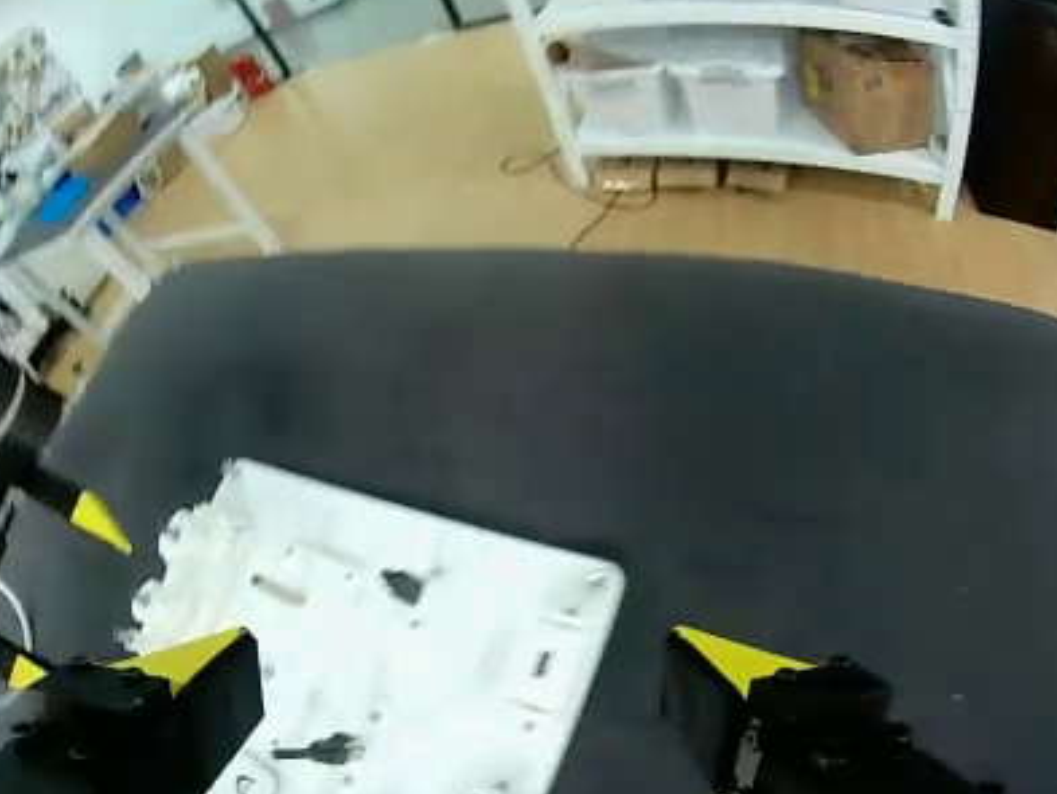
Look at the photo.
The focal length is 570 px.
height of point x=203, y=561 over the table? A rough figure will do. roughly 0.02 m
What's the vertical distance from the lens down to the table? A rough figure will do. roughly 0.28 m
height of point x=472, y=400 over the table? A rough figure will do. roughly 0.00 m
